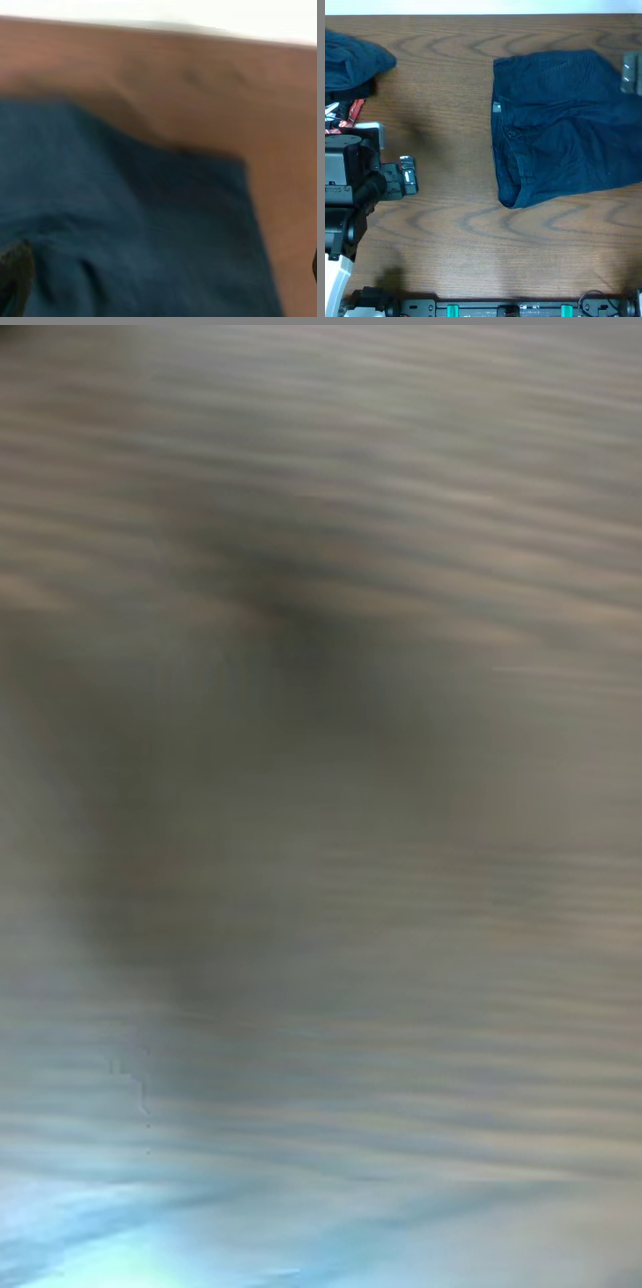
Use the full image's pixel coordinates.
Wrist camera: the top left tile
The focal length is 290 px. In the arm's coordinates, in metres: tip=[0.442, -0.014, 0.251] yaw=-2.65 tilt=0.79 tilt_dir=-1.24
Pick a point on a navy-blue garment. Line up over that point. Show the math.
Navy-blue garment: pixel (68, 198)
Where the gripper would land: (136, 262)
Offset right in the image ≈ -0.086 m
Offset up in the image ≈ 0.071 m
Image right, in the arm's axes = (cos(yaw), sin(yaw)) = (cos(-2.65), sin(-2.65)) = (-0.882, -0.472)
Image up, in the arm's axes = (-sin(yaw), cos(yaw)) = (0.472, -0.882)
Move = offset right × image right + offset up × image up = -0.086 × (-0.882, -0.472) + 0.071 × (0.472, -0.882) = (0.109, -0.022) m
New position = tip + move = (0.442, -0.014) + (0.109, -0.022) = (0.551, -0.036) m
Distance to move = √(0.109² + (-0.022)²) = 0.111 m
Lined up before the move (within 0.02 m)? 0.111 ≥ 0.02, so no
